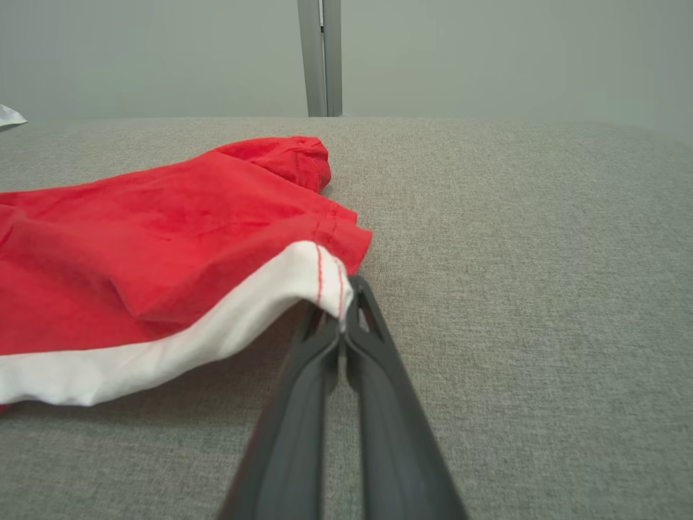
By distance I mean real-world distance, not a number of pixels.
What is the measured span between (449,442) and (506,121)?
0.330m

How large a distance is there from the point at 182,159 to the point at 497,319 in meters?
0.271

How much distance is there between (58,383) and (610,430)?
0.760 feet

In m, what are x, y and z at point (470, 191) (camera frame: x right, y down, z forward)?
(0.087, -0.048, 0.259)

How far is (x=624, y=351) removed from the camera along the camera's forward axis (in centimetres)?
16.5

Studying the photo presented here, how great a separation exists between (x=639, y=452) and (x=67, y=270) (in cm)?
26.4

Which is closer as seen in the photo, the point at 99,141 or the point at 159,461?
the point at 159,461

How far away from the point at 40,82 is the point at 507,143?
0.848 m

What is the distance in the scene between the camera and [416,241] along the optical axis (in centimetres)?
21.6

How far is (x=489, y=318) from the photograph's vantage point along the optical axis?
17.6 centimetres

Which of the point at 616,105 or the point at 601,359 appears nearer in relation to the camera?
the point at 601,359

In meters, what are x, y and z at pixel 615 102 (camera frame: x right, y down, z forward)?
(0.483, -0.283, 0.665)

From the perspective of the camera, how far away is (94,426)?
138 mm

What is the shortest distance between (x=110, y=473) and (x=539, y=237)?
0.249 meters

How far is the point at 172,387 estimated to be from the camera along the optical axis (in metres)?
0.150

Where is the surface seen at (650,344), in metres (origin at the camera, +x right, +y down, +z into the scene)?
(0.144, 0.040, 0.168)

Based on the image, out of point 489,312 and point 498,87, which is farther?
point 498,87

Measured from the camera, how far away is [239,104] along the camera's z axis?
0.695 metres

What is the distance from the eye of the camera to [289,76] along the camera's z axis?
2.174 feet

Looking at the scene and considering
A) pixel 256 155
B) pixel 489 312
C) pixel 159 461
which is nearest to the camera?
pixel 159 461

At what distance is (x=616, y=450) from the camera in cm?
13.4

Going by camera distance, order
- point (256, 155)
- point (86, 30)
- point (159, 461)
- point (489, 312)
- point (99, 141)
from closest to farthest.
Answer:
point (159, 461) < point (489, 312) < point (256, 155) < point (99, 141) < point (86, 30)

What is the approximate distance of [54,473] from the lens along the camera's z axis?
126 mm
